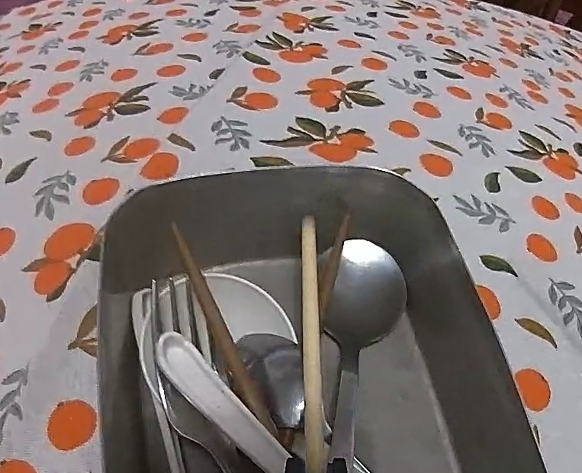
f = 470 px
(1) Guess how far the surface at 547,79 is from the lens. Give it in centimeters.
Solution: about 42.6 cm
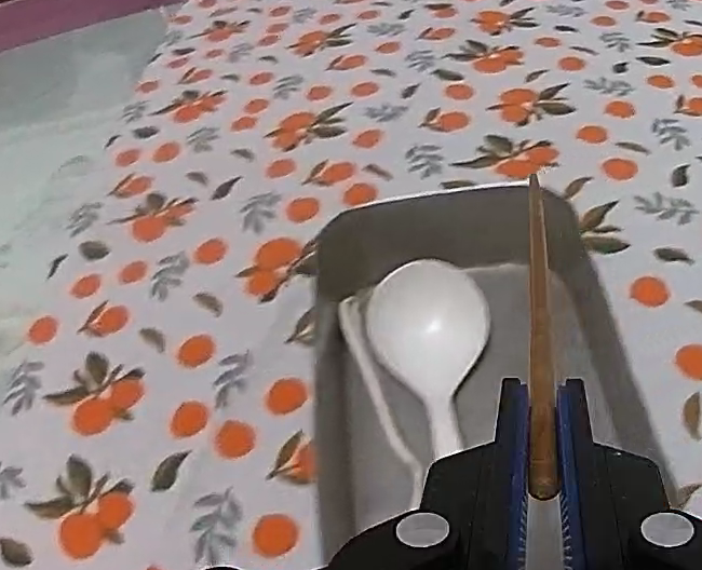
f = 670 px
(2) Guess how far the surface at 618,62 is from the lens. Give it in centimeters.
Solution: about 47.0 cm
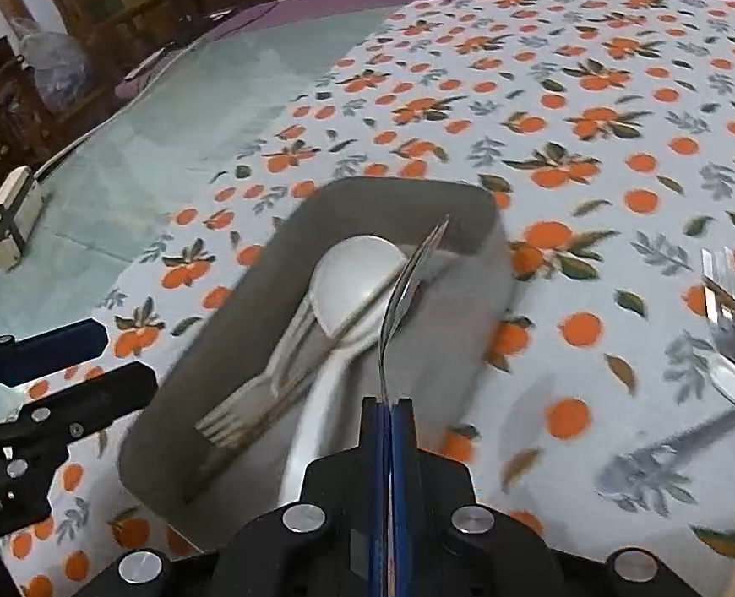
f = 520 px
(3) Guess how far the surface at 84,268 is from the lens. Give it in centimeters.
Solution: about 48.9 cm
